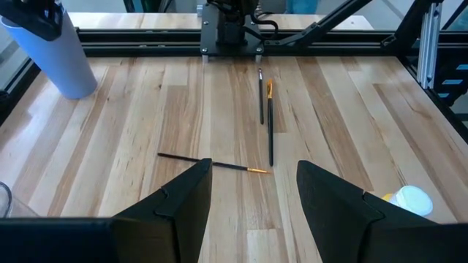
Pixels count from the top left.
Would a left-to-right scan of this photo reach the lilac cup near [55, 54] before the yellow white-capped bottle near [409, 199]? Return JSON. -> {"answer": "yes"}
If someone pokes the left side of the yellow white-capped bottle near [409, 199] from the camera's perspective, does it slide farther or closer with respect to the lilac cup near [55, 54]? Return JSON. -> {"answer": "farther"}
